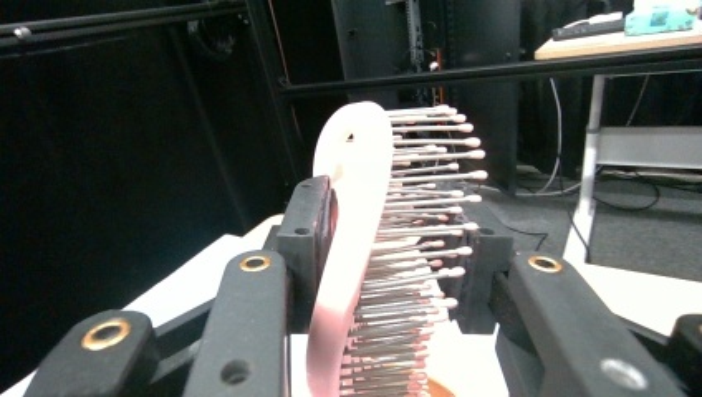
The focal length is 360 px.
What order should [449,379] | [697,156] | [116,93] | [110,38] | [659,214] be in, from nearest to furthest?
[449,379]
[110,38]
[116,93]
[697,156]
[659,214]

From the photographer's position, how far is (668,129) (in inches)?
49.01

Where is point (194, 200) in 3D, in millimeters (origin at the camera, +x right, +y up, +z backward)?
(-541, -9, -1248)

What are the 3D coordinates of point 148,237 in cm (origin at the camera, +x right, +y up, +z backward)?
(-63.6, -12.3, -112.7)

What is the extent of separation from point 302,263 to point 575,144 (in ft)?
5.559

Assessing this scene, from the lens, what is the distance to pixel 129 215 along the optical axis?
1.078 m

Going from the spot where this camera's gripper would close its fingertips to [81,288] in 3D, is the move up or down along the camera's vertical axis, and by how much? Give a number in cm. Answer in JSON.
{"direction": "down", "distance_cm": 24.6}

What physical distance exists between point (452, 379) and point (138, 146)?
1.115 m

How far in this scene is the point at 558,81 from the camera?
140.9 centimetres

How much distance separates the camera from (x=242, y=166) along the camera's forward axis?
1396 millimetres

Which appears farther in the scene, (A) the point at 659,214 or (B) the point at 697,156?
(A) the point at 659,214

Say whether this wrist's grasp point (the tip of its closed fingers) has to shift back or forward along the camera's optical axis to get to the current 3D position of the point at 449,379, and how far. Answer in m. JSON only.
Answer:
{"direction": "forward", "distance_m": 0.152}

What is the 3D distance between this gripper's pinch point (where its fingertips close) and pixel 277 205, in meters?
1.505

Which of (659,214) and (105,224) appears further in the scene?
(659,214)

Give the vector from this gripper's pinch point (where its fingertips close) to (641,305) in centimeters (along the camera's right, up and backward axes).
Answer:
(24.1, -8.5, -19.3)

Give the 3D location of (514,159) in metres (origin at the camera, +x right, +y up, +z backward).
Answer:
(0.700, 0.166, -1.535)

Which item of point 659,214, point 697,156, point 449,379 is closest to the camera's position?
point 449,379

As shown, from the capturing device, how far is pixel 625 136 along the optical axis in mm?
1314

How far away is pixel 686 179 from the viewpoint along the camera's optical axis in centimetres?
156.0

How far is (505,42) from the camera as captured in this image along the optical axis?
52.39 inches

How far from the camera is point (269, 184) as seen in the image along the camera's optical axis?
1.520m

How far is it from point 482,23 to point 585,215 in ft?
2.918

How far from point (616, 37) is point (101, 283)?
5.178 ft

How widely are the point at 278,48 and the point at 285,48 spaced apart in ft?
0.115

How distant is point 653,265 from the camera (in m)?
1.217

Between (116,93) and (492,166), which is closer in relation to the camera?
(116,93)

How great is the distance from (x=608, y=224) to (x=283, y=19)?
4.920 ft
